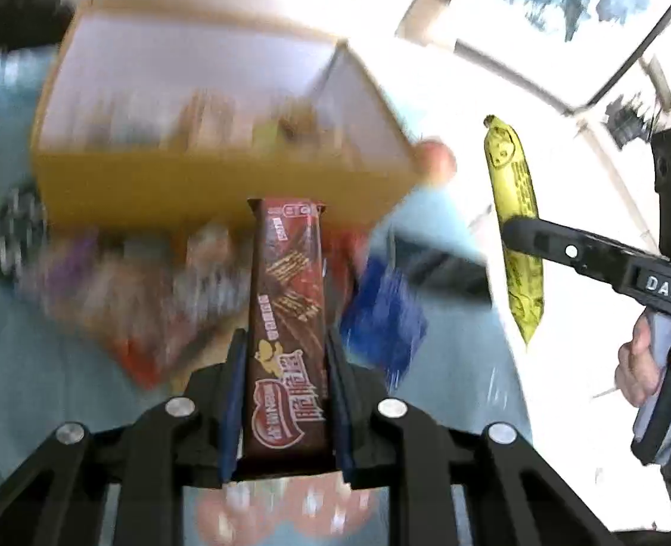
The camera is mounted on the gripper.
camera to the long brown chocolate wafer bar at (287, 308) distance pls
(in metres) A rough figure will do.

about 0.11 m

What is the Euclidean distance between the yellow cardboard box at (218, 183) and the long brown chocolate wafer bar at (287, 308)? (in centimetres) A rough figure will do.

about 16 cm

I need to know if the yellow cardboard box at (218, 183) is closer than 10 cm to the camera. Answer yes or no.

no

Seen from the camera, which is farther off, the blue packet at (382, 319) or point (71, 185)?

the blue packet at (382, 319)

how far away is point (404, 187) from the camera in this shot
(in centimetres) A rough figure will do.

about 32 cm

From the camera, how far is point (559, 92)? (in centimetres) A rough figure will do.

about 73 cm

